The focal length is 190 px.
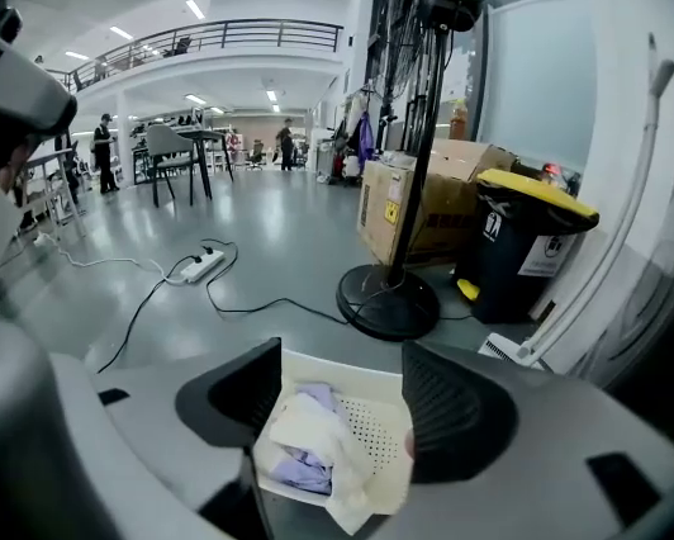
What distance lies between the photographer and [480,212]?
645 mm

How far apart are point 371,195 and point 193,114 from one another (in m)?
5.132

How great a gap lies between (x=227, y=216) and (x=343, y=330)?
53.24 inches

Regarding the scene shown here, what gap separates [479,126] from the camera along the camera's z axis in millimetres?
1003

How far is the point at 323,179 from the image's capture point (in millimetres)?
3001

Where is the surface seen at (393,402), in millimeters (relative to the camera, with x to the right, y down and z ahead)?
(119, 292, 370)

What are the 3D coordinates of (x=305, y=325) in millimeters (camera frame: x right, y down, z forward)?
(-102, 182, 622)

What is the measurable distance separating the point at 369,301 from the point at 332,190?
7.159 feet

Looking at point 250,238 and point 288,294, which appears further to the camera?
point 250,238

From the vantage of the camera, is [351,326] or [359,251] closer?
[351,326]

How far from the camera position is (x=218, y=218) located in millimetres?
1337

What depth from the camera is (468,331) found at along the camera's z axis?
2.077 feet

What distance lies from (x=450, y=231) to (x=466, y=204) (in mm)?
163

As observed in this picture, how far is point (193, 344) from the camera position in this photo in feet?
1.619

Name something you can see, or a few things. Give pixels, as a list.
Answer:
- clothes (308, 439)
- basket (375, 420)

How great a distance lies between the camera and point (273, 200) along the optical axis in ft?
6.063

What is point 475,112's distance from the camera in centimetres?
94.5

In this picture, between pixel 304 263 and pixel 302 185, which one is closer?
pixel 304 263
